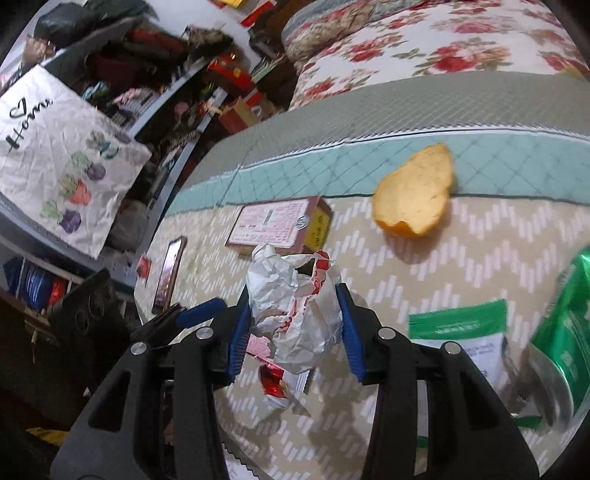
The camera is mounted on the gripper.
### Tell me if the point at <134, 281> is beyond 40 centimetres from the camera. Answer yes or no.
Yes

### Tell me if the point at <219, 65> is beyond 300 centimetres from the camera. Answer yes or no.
No

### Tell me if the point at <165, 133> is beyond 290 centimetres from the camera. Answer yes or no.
No

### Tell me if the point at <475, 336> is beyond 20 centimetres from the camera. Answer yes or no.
No

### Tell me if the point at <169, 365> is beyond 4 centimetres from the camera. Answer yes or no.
Yes

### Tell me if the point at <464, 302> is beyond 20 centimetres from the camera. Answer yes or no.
No

